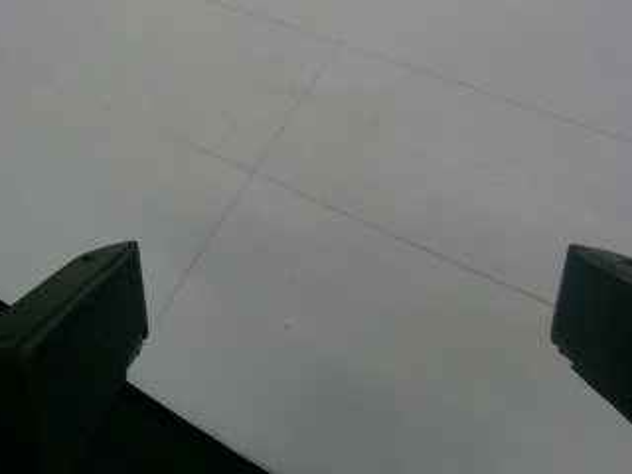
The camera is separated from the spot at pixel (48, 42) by 25.5 centimeters.
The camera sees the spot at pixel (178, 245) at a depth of 19.9 centimeters.
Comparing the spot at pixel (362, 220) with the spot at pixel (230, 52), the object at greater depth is the spot at pixel (230, 52).
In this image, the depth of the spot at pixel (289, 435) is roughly 16.6 centimeters.
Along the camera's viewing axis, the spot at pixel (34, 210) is 21.1 centimeters out.
